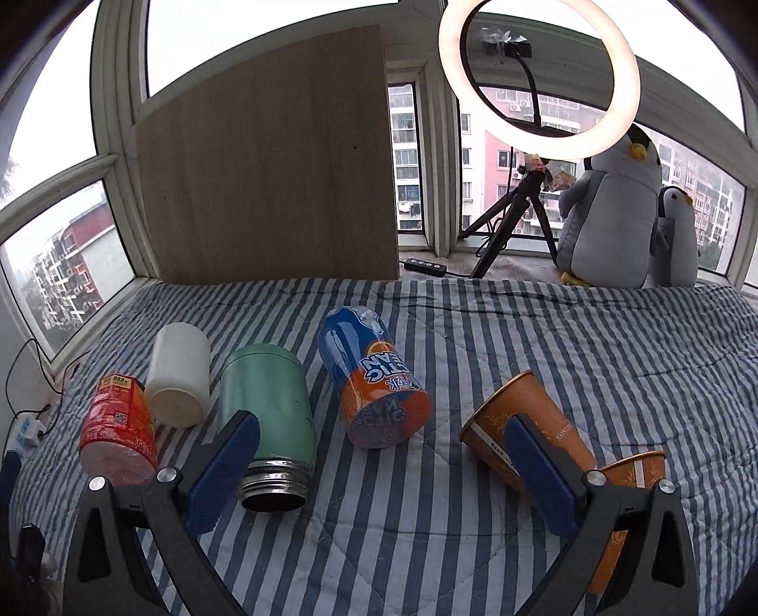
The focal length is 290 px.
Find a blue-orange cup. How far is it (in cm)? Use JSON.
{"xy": [374, 379], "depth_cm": 19.4}
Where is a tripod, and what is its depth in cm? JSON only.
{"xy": [518, 212], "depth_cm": 34.2}
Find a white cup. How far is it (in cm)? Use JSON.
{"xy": [178, 375], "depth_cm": 21.7}
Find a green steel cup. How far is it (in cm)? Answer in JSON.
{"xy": [268, 412], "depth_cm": 18.0}
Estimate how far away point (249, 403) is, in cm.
18.2
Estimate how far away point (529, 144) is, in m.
0.27
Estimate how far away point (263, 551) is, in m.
0.15
